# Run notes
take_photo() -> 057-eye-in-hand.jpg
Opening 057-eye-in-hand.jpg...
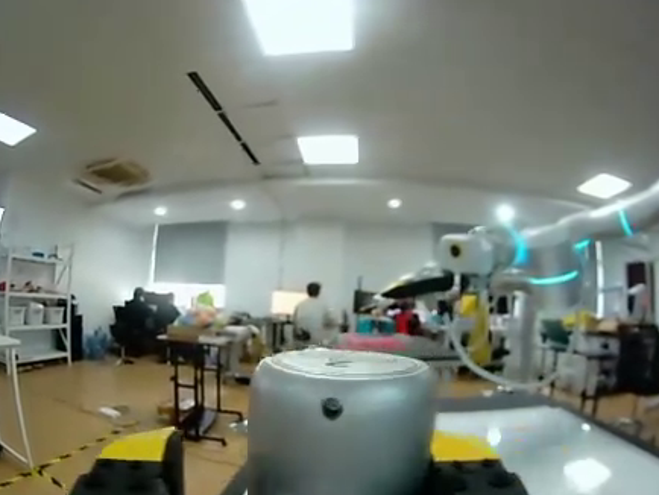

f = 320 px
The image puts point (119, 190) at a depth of 398 cm.
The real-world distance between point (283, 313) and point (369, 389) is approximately 486 cm.
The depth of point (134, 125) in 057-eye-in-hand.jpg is 254 cm.
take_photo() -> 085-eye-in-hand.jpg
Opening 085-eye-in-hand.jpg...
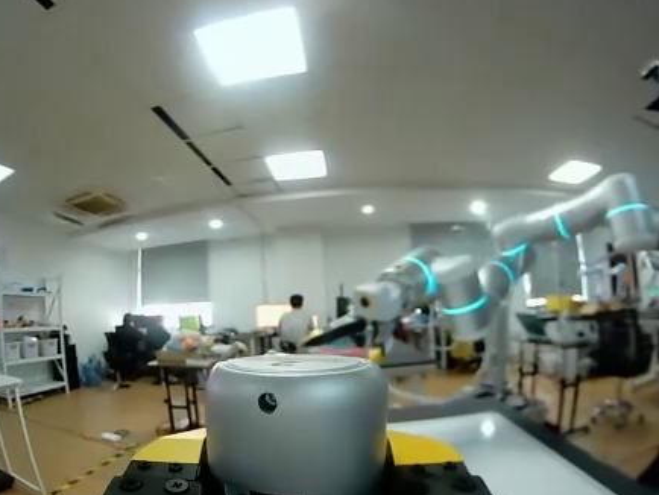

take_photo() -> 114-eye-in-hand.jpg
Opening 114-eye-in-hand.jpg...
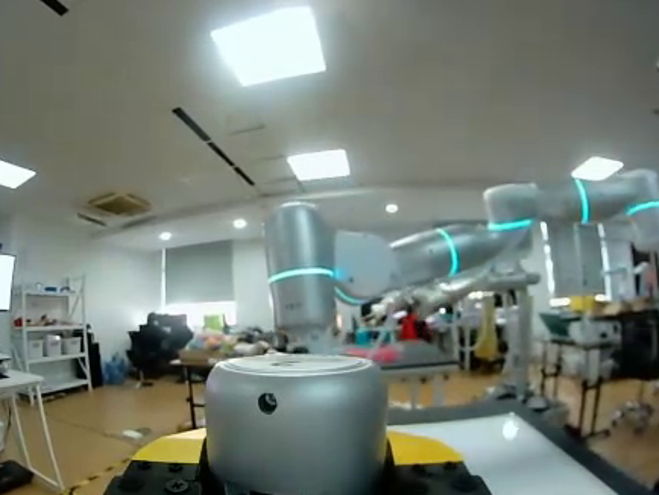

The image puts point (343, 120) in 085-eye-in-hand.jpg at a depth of 271 cm.
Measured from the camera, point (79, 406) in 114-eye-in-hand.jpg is 257 cm away.
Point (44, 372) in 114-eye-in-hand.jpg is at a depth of 284 cm.
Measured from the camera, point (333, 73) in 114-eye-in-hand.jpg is 207 cm away.
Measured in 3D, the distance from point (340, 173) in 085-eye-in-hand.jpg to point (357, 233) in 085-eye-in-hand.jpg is 170 cm.
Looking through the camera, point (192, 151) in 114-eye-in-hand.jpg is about 283 cm away.
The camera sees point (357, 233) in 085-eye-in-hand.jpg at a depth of 532 cm.
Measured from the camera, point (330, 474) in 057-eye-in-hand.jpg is 6 cm away.
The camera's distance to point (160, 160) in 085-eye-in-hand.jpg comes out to 286 cm.
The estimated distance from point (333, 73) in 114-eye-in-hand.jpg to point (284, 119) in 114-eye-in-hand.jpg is 67 cm.
